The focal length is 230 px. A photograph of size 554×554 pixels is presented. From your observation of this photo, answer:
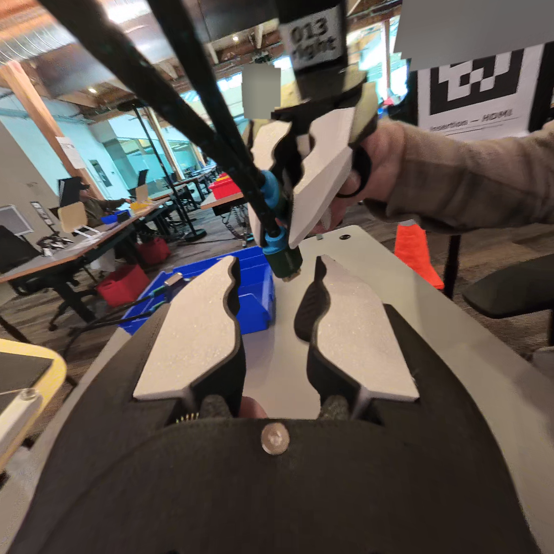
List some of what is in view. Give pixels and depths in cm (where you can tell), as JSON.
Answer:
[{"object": "blue bin", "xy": [254, 288]}, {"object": "pale grey table", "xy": [422, 312], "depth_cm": 40.0}]

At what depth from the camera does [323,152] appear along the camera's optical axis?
127mm

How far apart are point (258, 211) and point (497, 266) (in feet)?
6.326

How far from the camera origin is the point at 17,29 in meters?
2.538

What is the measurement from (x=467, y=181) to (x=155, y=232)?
14.776 feet

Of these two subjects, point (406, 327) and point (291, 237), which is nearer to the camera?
point (406, 327)

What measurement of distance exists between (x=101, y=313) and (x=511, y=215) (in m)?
3.158

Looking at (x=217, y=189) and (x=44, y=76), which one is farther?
(x=44, y=76)

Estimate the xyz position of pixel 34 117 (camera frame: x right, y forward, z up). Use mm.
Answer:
(-3339, 3204, 2197)

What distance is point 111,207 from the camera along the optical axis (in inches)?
134.42

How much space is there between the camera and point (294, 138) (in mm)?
155

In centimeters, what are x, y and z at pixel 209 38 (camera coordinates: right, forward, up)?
(-92.0, 314.8, 323.0)

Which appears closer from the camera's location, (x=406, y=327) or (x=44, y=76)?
(x=406, y=327)

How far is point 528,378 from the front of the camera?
277 millimetres

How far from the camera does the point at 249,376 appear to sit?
0.390 metres

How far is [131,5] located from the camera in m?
2.572

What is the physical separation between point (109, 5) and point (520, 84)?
13.336ft

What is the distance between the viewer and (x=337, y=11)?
0.146 metres
